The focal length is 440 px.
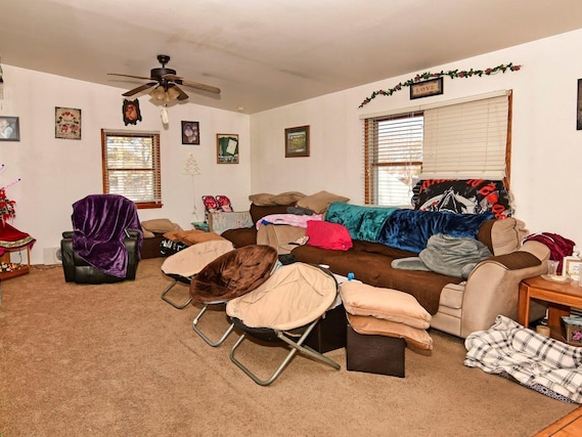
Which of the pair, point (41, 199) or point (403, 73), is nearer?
point (403, 73)

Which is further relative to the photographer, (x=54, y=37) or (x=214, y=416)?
(x=54, y=37)

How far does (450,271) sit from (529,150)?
133cm

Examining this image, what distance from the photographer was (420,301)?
3254 millimetres

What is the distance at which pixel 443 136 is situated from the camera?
14.7 ft

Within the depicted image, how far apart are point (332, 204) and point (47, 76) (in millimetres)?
4329

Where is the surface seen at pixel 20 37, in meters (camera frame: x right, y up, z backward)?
(-2.80, 1.88, -4.58)

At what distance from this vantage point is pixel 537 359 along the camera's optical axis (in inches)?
108

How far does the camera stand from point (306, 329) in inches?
106

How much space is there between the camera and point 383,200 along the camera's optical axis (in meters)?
5.38

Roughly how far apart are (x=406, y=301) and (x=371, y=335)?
0.30 meters

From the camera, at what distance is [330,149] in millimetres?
5974

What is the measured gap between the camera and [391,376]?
2722 millimetres

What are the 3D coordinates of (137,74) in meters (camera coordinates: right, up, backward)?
(-2.00, 1.88, -5.73)

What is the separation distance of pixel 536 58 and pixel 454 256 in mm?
1818

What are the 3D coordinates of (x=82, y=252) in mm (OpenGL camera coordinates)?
(-2386, -386, -5034)

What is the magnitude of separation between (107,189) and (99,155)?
531mm

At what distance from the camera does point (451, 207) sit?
416 cm

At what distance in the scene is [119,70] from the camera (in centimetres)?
561

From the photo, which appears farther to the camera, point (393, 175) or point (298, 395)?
point (393, 175)

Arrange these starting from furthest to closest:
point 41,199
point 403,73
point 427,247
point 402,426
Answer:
1. point 41,199
2. point 403,73
3. point 427,247
4. point 402,426

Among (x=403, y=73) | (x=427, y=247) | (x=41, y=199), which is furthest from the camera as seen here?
(x=41, y=199)

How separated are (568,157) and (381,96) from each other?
2.25 metres
